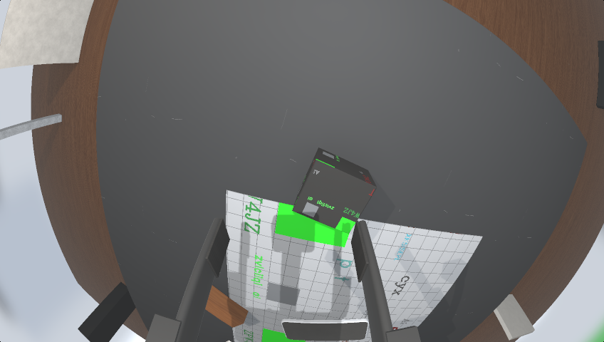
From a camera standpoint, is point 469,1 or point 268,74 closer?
point 268,74

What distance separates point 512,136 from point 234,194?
38.3cm

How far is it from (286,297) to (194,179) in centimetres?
23.4

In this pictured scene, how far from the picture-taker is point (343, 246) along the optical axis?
0.265 metres

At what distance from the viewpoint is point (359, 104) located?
0.692 ft

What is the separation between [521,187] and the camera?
207 millimetres

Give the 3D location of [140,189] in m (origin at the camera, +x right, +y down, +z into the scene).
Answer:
(-0.266, 0.031, 0.286)

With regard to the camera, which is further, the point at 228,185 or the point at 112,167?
the point at 112,167

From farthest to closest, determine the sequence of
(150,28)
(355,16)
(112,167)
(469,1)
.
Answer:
(469,1)
(112,167)
(150,28)
(355,16)

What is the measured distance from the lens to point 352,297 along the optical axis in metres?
0.296

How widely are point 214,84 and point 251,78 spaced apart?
47 mm

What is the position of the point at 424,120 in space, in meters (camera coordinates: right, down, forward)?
(0.135, -0.056, 0.206)

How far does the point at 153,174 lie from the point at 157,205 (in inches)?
2.14

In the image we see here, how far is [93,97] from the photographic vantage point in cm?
106.0

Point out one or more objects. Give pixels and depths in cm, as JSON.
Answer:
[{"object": "box", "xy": [334, 192], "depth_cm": 19.0}, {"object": "phone", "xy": [325, 329], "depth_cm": 32.2}, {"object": "block", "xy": [225, 308], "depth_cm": 31.0}]

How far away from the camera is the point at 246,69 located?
213 mm

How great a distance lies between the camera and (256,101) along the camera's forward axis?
0.223 meters

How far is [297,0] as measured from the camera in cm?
18.2
